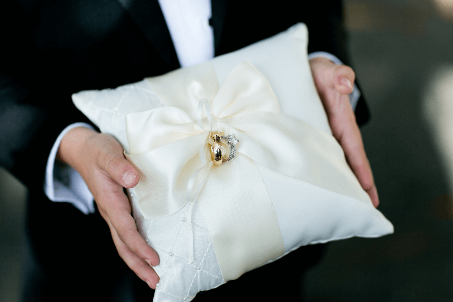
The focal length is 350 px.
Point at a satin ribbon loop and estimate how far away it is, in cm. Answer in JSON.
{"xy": [208, 114], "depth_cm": 24.0}
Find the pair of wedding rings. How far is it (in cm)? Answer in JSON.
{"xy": [219, 148], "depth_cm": 23.8}
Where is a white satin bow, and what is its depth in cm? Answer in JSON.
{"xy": [238, 176], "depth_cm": 24.7}
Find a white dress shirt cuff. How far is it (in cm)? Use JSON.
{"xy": [67, 179], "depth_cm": 32.9}
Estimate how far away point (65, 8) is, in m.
0.281
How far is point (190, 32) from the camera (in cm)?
31.9
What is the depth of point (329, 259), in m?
0.412
